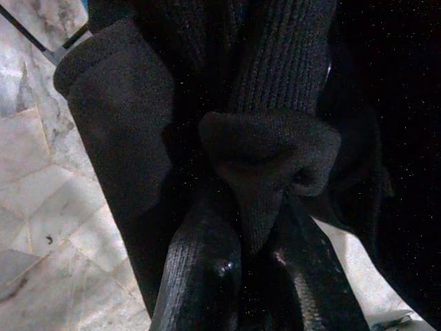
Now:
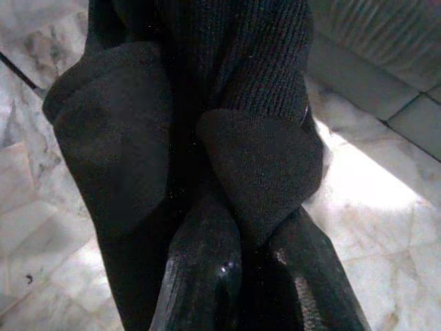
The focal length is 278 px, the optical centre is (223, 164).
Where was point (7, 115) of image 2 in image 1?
[19, 79]
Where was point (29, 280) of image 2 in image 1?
[50, 241]
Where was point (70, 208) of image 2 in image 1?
[85, 173]
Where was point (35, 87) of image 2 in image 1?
[45, 49]
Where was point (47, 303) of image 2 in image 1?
[67, 262]
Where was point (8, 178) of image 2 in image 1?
[24, 143]
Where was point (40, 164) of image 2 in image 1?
[54, 129]
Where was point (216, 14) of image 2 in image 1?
moved
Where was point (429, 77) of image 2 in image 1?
out of view
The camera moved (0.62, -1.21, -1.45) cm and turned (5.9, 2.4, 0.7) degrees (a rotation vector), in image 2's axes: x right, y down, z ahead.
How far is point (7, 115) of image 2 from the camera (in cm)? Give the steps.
In image 1: (19, 79)
Lens distortion: small
Without the rotation = (19, 79) rotated by (-5.9, -2.4, -0.7) degrees = (5, 110)
Shift in y = 110 - 115 = -5 px, too small to triangulate
Estimated depth ~ 82.1 cm
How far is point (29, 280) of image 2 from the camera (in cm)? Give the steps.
In image 1: (50, 241)
Lens distortion: small
Without the rotation = (50, 241) rotated by (-5.9, -2.4, -0.7) degrees = (28, 278)
Shift in y = 278 - 280 = -2 px, too small to triangulate
Estimated depth ~ 66.9 cm
